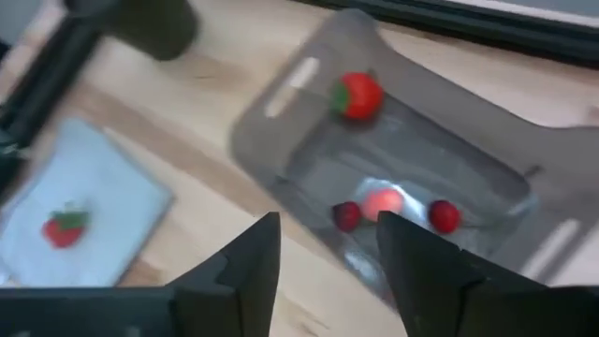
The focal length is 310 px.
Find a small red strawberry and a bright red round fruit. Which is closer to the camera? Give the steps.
Small red strawberry: at (346, 211), depth ≈ 24.7 cm
Bright red round fruit: at (444, 215), depth ≈ 21.0 cm
Compare the depths: 21.0 < 24.7
Closer to the camera: bright red round fruit
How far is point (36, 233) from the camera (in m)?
0.344
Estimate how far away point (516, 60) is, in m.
0.255
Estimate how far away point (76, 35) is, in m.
0.422
